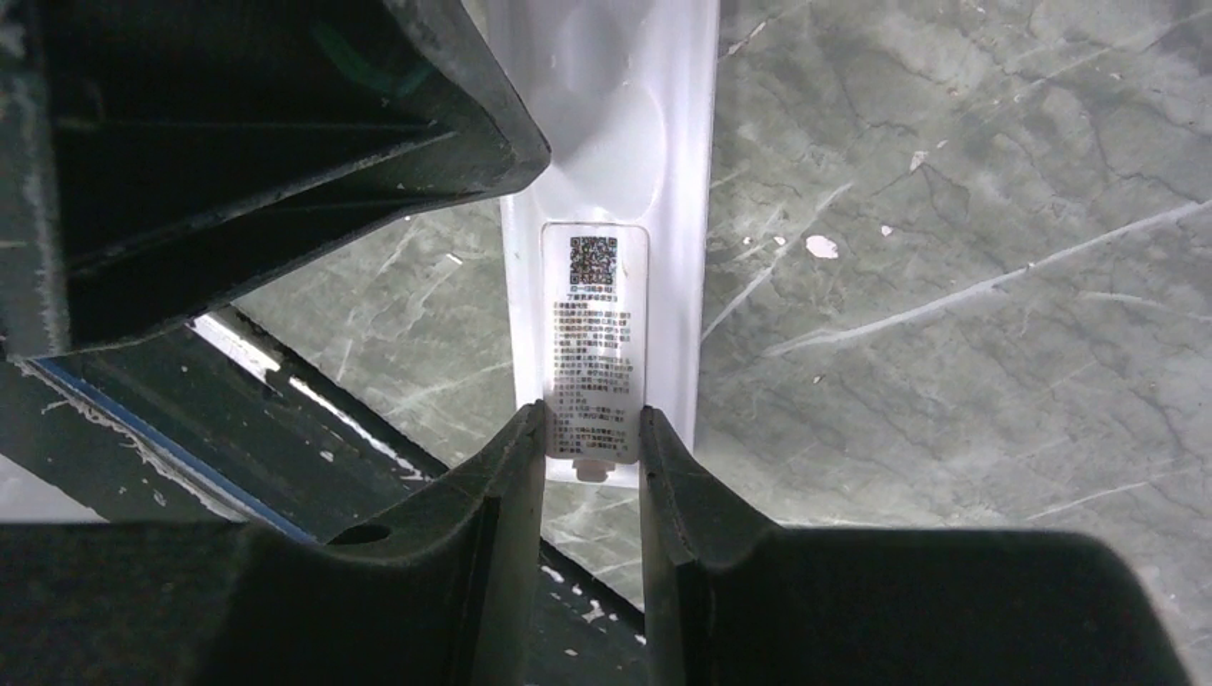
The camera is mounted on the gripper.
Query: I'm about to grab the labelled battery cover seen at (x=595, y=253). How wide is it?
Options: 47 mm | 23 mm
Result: 23 mm
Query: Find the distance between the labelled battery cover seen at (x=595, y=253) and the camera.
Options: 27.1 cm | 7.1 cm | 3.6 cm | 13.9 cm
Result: 13.9 cm
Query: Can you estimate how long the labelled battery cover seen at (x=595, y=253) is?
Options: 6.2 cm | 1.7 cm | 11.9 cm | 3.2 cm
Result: 6.2 cm
